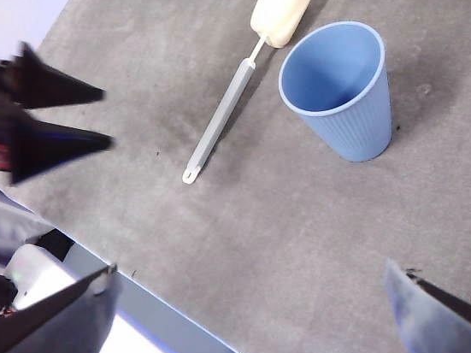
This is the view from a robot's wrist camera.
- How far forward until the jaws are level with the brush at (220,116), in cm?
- 35.6 cm.
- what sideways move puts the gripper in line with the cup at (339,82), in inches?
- 3.0 in to the right.
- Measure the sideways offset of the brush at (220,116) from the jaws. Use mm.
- 43 mm to the left.
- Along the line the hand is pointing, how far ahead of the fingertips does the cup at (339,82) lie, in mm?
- 255 mm.
